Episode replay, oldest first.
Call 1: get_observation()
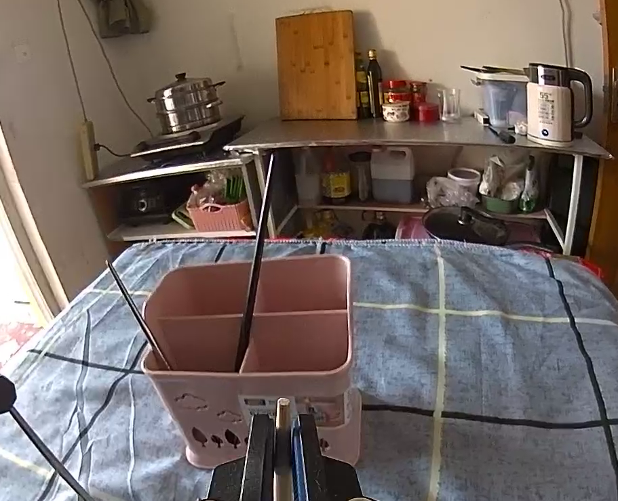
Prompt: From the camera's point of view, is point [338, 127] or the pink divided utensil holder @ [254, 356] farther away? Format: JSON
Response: {"result": "point [338, 127]"}

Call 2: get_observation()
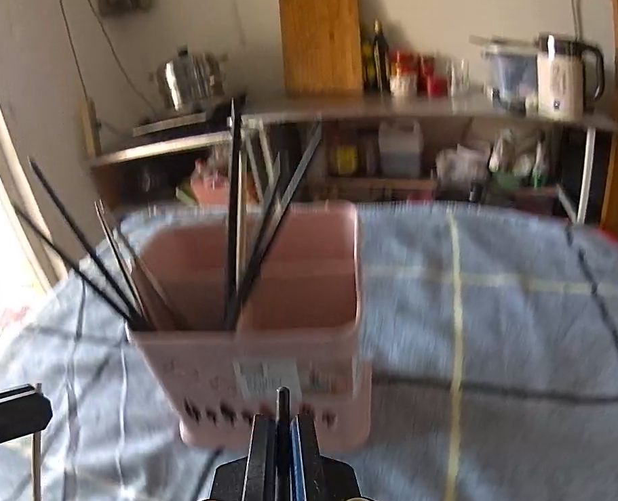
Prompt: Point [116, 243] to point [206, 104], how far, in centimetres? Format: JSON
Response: {"result_cm": 123.4}

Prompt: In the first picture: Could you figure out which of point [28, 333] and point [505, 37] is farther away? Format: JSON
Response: {"result": "point [28, 333]"}

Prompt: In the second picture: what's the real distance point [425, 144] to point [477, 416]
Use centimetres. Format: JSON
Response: {"result_cm": 140.2}

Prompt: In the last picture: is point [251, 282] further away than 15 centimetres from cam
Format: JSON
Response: {"result": true}

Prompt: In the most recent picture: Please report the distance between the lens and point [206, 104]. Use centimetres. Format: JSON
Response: {"result_cm": 135.3}

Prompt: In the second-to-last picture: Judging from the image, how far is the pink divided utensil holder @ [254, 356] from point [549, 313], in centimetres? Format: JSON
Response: {"result_cm": 34.8}

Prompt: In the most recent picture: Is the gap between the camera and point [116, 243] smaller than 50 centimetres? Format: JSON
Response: {"result": true}

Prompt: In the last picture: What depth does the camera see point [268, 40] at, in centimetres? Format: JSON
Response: {"result_cm": 154.1}

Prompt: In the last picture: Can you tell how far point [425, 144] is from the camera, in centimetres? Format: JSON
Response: {"result_cm": 152.8}

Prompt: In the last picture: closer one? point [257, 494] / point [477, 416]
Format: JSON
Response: {"result": "point [257, 494]"}

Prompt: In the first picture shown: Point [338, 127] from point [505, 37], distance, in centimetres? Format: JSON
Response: {"result_cm": 75.1}

